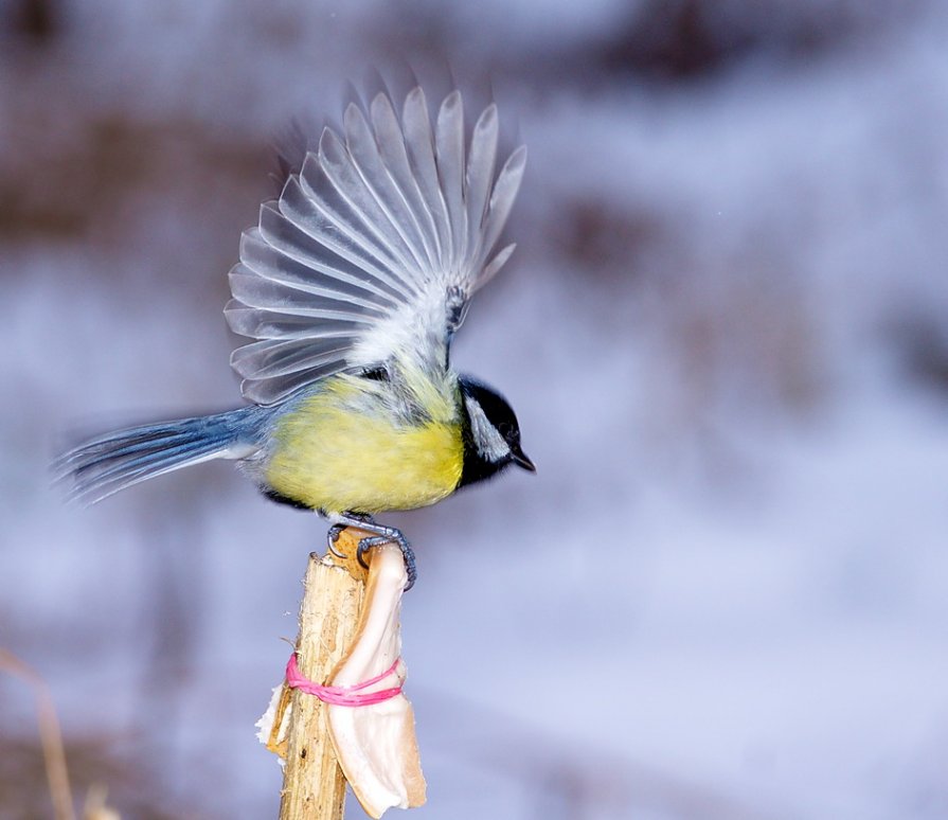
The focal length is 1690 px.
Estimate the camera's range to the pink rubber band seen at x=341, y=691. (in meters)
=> 0.432
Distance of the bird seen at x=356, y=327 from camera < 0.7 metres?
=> Yes.
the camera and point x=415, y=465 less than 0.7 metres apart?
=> Yes.
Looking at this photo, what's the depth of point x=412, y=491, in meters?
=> 0.517
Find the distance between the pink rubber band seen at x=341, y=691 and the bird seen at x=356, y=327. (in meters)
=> 0.119
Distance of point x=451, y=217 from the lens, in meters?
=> 0.494
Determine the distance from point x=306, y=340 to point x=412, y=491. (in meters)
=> 0.057
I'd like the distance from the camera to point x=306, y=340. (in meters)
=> 0.502
